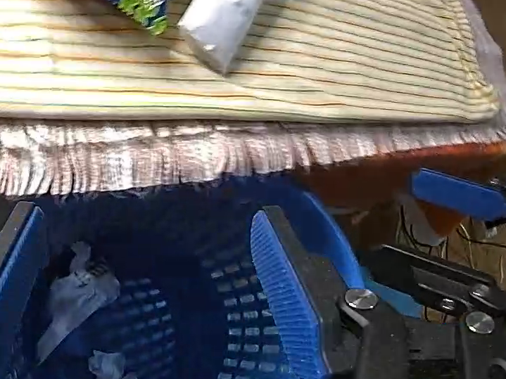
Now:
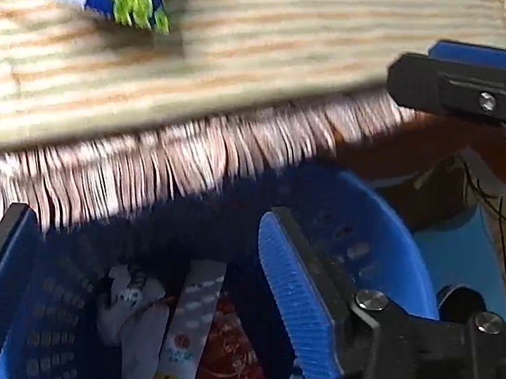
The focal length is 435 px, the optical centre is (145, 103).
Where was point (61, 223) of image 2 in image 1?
[79, 192]
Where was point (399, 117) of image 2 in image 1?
[364, 152]
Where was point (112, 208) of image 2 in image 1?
[126, 185]
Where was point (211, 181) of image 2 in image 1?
[210, 176]
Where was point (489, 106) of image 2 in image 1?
moved
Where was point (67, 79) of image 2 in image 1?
[98, 67]
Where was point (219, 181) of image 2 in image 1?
[216, 177]
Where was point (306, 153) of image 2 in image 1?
[286, 168]
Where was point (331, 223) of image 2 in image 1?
hidden
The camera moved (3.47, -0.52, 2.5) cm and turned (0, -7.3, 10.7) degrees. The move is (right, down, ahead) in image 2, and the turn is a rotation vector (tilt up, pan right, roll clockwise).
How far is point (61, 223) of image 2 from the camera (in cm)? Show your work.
In image 1: (79, 192)
Lens distortion: too large to triangulate
Estimated depth: about 16.1 cm
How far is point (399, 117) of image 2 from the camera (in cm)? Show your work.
In image 1: (364, 152)
Lens distortion: too large to triangulate
Estimated depth: about 19.8 cm
